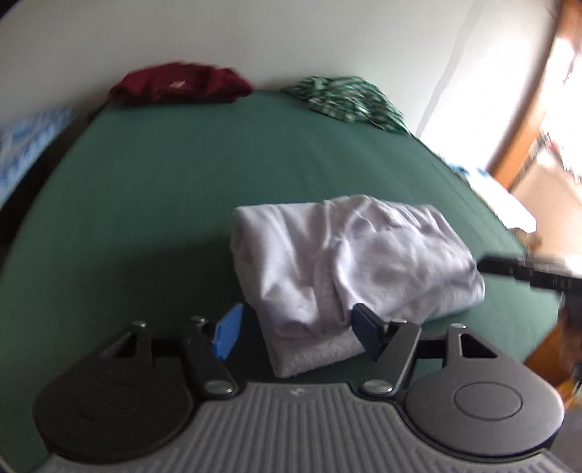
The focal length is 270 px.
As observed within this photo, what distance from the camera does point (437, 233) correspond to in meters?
0.245

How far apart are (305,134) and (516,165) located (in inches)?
59.71

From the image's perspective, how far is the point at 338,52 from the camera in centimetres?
63.9

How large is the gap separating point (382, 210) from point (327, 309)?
12.3 centimetres

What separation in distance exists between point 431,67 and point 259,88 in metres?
0.613

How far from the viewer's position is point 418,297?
19.1 cm

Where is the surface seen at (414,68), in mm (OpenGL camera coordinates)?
(394, 591, -726)

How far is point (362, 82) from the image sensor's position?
25.78 inches

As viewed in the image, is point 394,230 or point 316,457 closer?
point 316,457

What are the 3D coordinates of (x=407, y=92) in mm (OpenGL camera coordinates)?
(380, 525, -793)

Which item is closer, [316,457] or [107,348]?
[316,457]

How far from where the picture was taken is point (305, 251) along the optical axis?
0.172 metres

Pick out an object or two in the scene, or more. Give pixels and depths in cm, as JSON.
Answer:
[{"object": "folded white garment", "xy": [349, 255], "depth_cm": 18.7}, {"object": "green bed sheet", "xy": [164, 175], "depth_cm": 29.7}, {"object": "dark red garment", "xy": [182, 86], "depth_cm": 45.0}]

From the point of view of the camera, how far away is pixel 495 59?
0.730 meters

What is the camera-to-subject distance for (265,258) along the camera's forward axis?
16.3cm

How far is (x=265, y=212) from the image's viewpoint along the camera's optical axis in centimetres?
19.5

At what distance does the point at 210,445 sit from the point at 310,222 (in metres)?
0.170

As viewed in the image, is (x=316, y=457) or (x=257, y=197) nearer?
(x=316, y=457)
